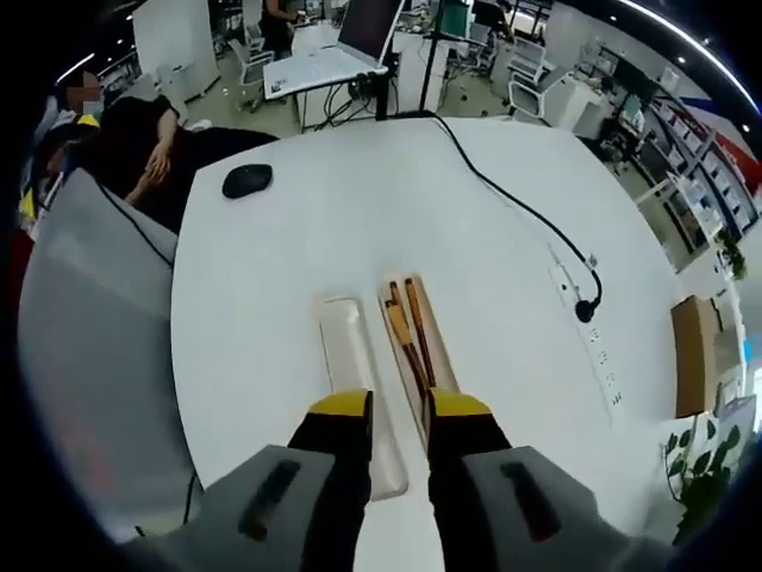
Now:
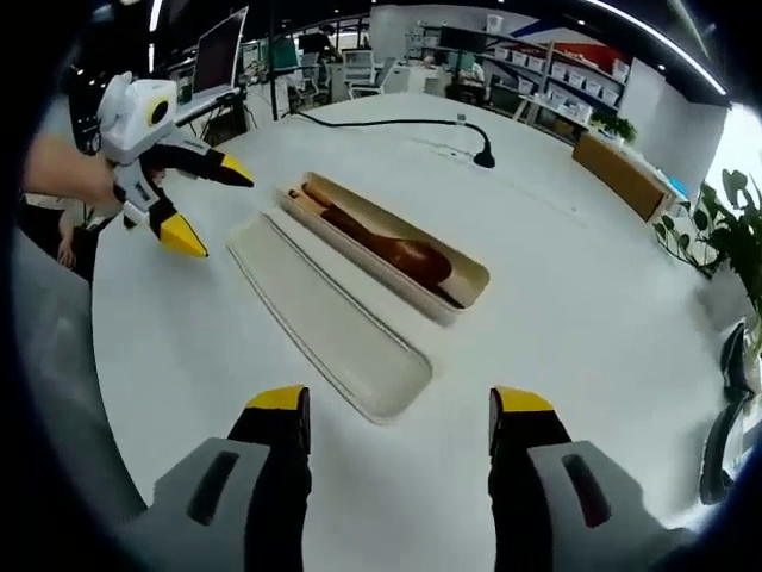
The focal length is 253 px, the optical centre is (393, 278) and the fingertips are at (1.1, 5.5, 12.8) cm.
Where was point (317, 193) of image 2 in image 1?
[414, 302]
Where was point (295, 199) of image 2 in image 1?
[390, 308]
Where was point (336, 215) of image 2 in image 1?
[414, 356]
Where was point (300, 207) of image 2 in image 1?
[390, 321]
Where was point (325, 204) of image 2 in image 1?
[415, 325]
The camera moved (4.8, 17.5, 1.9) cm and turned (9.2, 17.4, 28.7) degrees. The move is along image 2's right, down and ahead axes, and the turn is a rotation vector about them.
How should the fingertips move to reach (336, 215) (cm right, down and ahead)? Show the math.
In image 1: (414, 356)
Lens distortion: small
Corrected for the turn = (414, 356) rotated by (-9.2, -17.4, -28.7) degrees = (386, 400)
Disparity in y = 400 − 215 = 185 px
Pixels from centre = 400 − 278 = 122 px
Depth = (focal length × move down − pixels from centre × move ahead) ÷ disparity = (253 × 17.5 − 122 × 1.9) ÷ 185 = (4427.5 − 231.8) ÷ 185 = 4195.7 ÷ 185 = 22.7 cm
Right of the camera ≈ -5.4 cm
Down from the camera ≈ -5.9 cm
Offset = (right, down, depth) − fingertips = (-5.4, -5.9, 22.7) − (1.1, 5.5, 12.8) = (-6.5, -11.4, 9.9) cm
Between the fingers? no
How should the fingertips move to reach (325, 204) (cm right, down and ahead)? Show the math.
In image 1: (415, 325)
Lens distortion: small
Corrected for the turn = (415, 325) rotated by (-9.2, -17.4, -28.7) degrees = (371, 370)
Disparity in y = 370 − 204 = 166 px
Pixels from centre = 370 − 278 = 92 px
Depth = (focal length × move down − pixels from centre × move ahead) ÷ disparity = (253 × 17.5 − 92 × 1.9) ÷ 166 = (4427.5 − 174.8) ÷ 166 = 4252.7 ÷ 166 = 25.6 cm
Right of the camera ≈ -7.3 cm
Down from the camera ≈ -8.0 cm
Offset = (right, down, depth) − fingertips = (-7.3, -8.0, 25.6) − (1.1, 5.5, 12.8) = (-8.4, -13.5, 12.8) cm
Between the fingers? no
